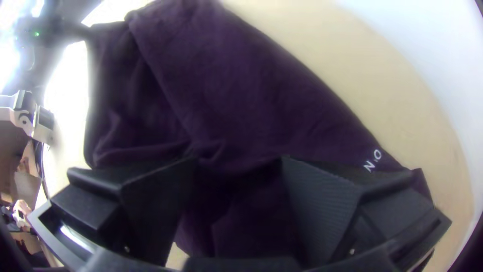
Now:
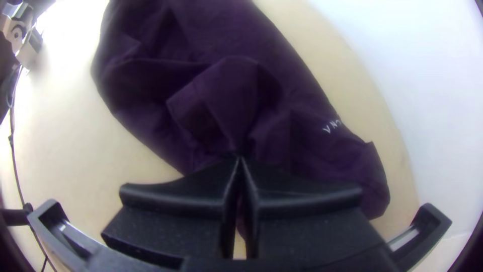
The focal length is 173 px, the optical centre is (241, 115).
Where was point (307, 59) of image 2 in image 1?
[325, 69]
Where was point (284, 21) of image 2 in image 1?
[283, 26]
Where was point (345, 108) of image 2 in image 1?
[385, 122]
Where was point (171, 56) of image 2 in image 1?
[152, 126]
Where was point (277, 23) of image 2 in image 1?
[276, 31]
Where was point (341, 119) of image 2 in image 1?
[382, 139]
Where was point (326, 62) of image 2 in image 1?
[349, 63]
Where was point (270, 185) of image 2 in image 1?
on the gripper
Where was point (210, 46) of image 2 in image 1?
[190, 102]
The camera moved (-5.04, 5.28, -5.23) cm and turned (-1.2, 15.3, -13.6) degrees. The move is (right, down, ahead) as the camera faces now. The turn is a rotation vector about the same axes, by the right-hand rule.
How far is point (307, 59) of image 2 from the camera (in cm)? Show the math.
Same point in image 1: (325, 69)
Lens distortion: too large to triangulate
Estimated depth ~ 26.8 cm
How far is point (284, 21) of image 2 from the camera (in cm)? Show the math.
Same point in image 1: (283, 26)
Lens distortion: too large to triangulate
Estimated depth ~ 29.0 cm
